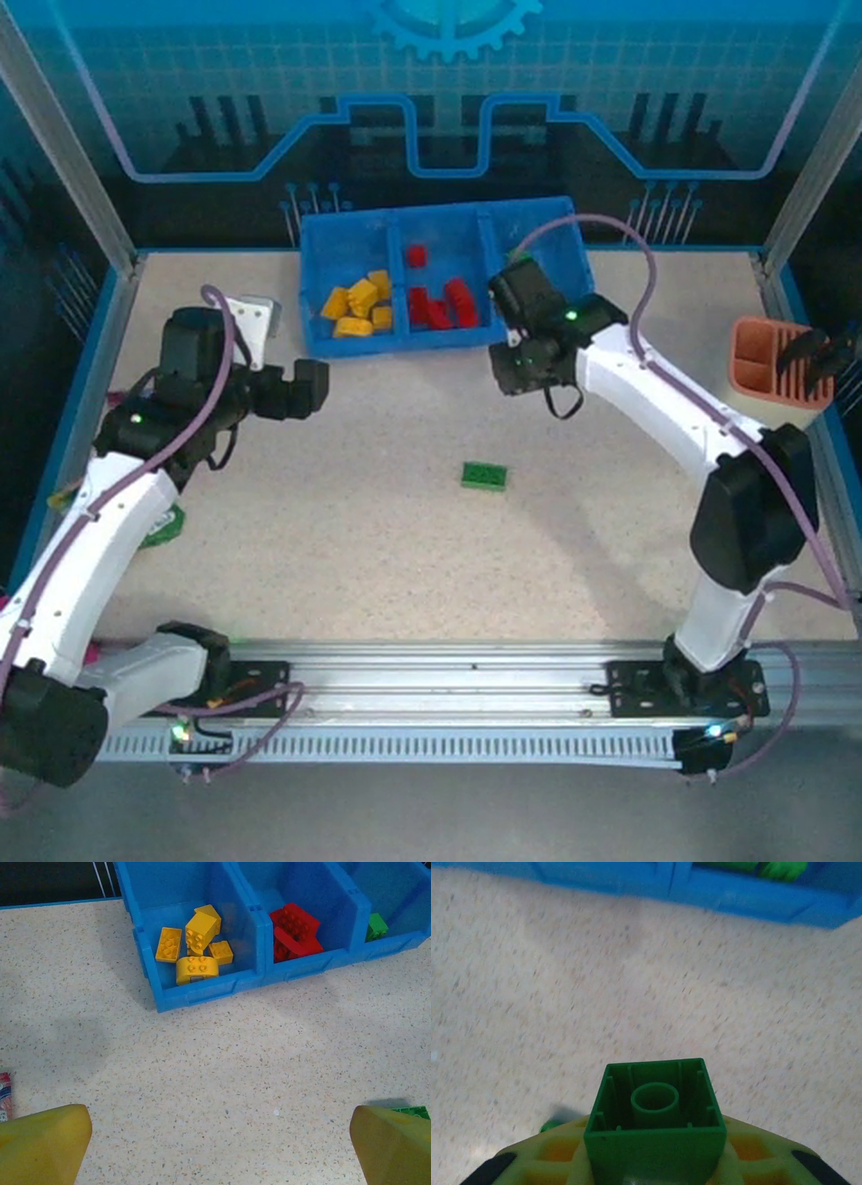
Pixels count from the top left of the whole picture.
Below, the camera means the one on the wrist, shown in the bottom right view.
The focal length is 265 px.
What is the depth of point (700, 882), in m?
0.203
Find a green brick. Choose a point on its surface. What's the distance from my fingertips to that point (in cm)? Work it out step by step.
Where the fingertips would meet: at (651, 1123), depth ~ 9.3 cm
Green brick: at (655, 1114), depth ~ 8.0 cm
Ahead = object depth - fingertip depth = 8.0 - 9.3 = -1.3 cm
Right of the fingertips ~ 0.1 cm
Down from the fingertips ~ -0.8 cm
Straight-line distance = sqrt(ahead**2 + right**2 + down**2) = sqrt((-1.3)**2 + 0.1**2 + (-0.8)**2) = 1.5 cm
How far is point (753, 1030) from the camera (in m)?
0.255
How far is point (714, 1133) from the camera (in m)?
0.065
